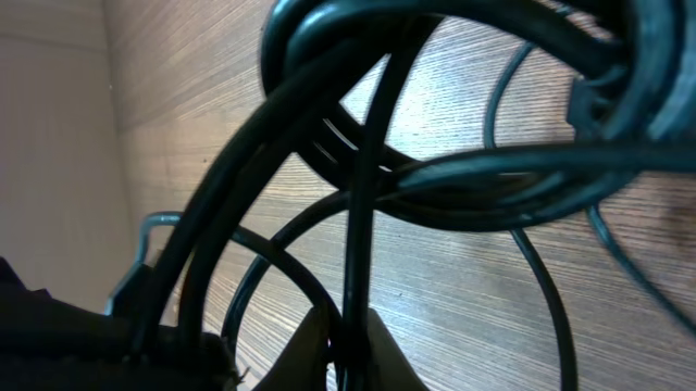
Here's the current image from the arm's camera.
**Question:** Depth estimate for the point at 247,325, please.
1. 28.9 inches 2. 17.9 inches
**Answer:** 2.

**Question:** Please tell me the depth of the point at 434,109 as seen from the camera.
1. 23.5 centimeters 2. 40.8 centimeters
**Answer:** 1.

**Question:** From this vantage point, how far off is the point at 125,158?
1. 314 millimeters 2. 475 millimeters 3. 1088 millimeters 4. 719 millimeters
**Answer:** 4.

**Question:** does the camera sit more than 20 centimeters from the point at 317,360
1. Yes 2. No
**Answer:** 2.

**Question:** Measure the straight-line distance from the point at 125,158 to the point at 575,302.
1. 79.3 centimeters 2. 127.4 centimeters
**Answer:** 1.

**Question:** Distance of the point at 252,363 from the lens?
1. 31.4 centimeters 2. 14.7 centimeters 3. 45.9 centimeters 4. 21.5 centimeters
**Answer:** 3.

